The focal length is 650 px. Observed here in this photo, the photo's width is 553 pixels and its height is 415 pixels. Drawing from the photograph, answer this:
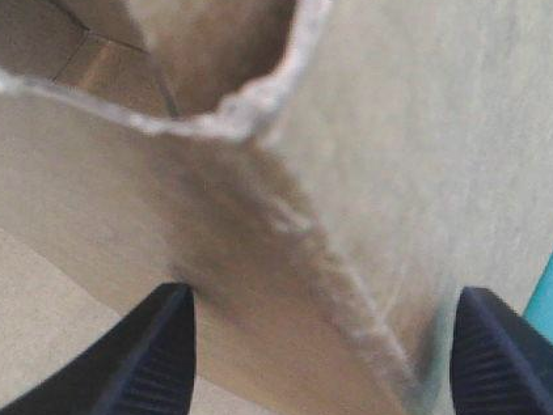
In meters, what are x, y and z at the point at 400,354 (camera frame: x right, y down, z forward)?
(0.021, 0.025, 0.113)

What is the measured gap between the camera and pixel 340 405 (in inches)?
6.41

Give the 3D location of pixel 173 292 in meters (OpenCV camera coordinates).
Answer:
(-0.018, 0.015, 0.114)

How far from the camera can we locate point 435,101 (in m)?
0.094

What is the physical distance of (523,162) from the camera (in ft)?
0.474

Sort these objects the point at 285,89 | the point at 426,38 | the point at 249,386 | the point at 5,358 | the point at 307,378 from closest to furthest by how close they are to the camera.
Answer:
the point at 285,89
the point at 426,38
the point at 307,378
the point at 249,386
the point at 5,358

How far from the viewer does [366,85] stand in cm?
7.6

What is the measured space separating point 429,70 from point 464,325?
0.047m

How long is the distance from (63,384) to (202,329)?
0.275 feet

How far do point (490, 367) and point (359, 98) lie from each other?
0.050m

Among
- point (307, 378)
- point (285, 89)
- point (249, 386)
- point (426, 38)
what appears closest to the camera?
point (285, 89)

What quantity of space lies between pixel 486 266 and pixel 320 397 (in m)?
0.053

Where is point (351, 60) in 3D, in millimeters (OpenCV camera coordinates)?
(8, -17, 72)

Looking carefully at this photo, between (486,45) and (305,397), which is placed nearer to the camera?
(486,45)

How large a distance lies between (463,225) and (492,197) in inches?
0.55

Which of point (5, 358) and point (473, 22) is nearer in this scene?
point (473, 22)

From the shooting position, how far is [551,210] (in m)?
0.189

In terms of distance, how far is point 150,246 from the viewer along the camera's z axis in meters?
0.116

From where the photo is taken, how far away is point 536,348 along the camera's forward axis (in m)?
0.095

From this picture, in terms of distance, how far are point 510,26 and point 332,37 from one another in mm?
57

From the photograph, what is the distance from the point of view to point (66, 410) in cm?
8.1

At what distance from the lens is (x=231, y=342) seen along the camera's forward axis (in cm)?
16.5

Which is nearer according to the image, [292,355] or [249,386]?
[292,355]
